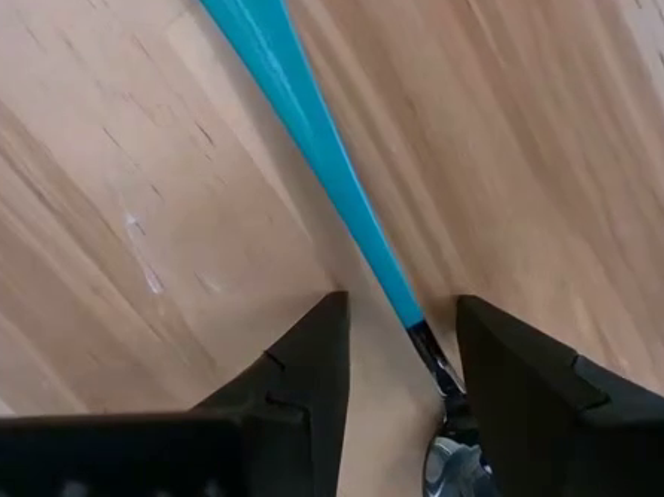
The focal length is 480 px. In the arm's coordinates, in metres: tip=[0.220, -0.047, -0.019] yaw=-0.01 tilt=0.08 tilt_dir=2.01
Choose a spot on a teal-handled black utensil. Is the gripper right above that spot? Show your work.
Teal-handled black utensil: pixel (308, 131)
Spot straight below the gripper: (416, 309)
Error right in the image ≈ -0.022 m
Error up in the image ≈ 0.040 m
Image right, in the arm's axes = (cos(yaw), sin(yaw)) = (cos(-0.01), sin(-0.01)) = (1.000, -0.010)
Image up, in the arm's axes = (-sin(yaw), cos(yaw)) = (0.010, 1.000)
Move = error right × image right + error up × image up = -0.022 × (1.000, -0.010) + 0.040 × (0.010, 1.000) = (-0.022, 0.040) m
Target = tip + move = (0.220, -0.047) + (-0.022, 0.040) = (0.198, -0.007) m
Length of the move = √((-0.022)² + 0.040²) = 0.046 m
Lined up (within 0.02 m)? 0.046 ≥ 0.02, so no
